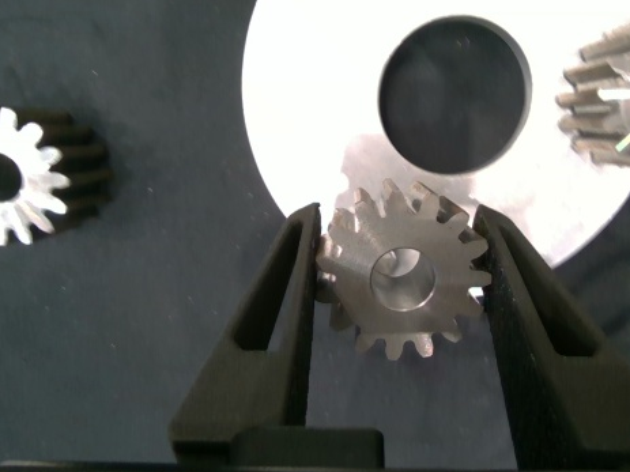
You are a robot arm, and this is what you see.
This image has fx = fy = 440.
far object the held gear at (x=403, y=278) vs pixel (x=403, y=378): pixel (x=403, y=378)
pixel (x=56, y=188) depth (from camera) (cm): 14.1
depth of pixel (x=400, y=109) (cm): 14.5
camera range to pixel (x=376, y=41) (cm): 13.6
